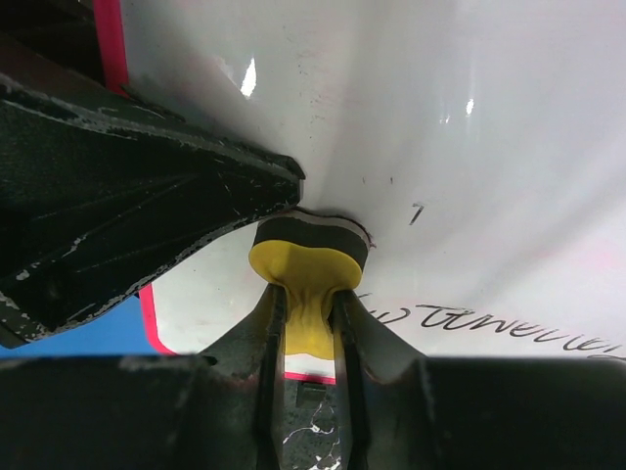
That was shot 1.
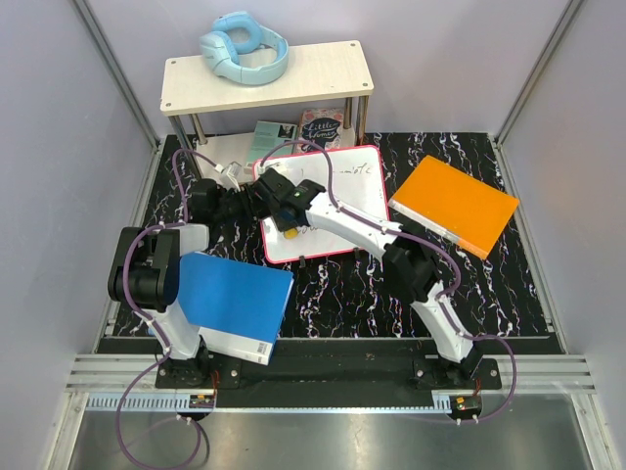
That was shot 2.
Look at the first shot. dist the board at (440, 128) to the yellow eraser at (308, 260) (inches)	2.2
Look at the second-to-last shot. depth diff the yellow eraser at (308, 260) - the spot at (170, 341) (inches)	-2.8
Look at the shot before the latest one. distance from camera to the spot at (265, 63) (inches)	3.8
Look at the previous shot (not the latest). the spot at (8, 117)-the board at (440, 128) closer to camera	spot at (8, 117)
